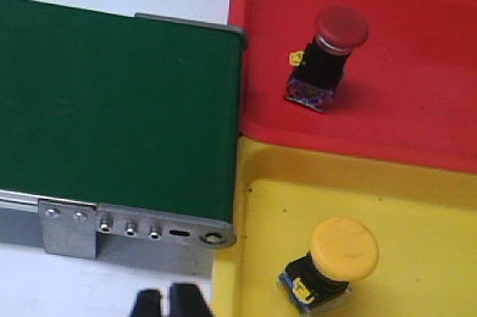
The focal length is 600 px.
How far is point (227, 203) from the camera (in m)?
0.34
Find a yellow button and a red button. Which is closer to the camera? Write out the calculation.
Yellow button: at (344, 250), depth ≈ 32.8 cm
Red button: at (342, 26), depth ≈ 41.4 cm
Comparison: 32.8 < 41.4
Closer: yellow button
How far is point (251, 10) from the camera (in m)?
0.53
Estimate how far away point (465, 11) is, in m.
0.55
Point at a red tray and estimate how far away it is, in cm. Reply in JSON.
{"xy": [450, 85], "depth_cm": 49.8}
